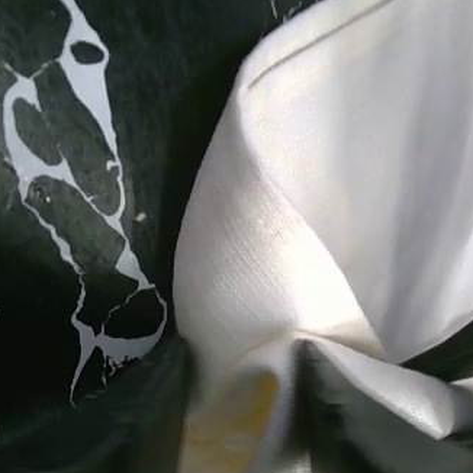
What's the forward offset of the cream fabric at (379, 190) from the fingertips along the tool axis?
0.063m in the pointing direction.
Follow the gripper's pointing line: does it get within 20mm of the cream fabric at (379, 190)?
No
